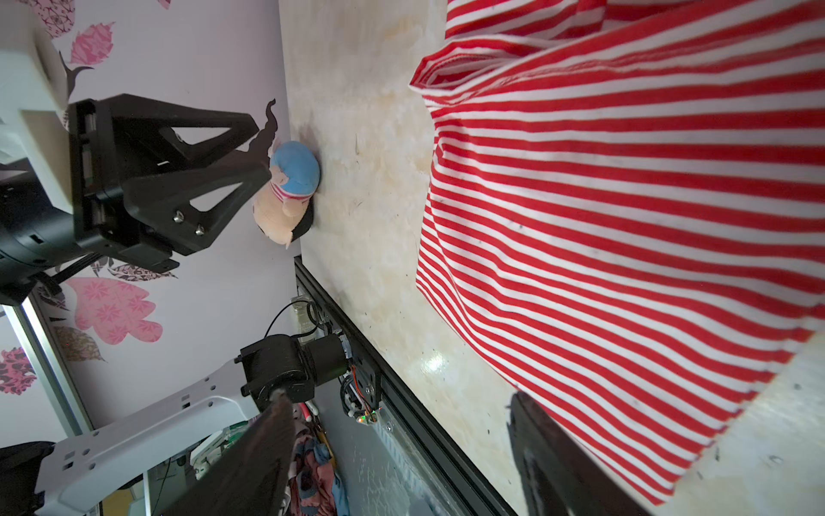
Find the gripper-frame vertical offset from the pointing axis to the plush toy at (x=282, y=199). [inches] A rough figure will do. 2 inches down
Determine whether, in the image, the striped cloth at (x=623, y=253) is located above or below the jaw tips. above
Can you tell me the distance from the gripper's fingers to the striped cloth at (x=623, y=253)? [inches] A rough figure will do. about 5 inches
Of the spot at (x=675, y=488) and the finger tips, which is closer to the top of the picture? the finger tips
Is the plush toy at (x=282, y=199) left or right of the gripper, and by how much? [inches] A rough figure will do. 8 inches to the left
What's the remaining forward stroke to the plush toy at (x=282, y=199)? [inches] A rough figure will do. about 15 inches
